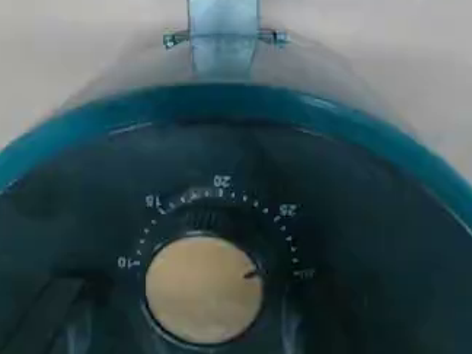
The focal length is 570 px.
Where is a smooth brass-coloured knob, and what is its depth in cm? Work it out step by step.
Pixel: (204, 289)
Edge pixels: (144, 290), (262, 290)
Size in pixels = 262 - 144 = 118 px
Real size ~ 3.0 cm
Distance = focal length * real size / size in pixels = 570 * 3.0 / 118 = 14.5 cm
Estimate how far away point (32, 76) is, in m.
0.425
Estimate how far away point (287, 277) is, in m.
0.163
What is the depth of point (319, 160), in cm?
15.7
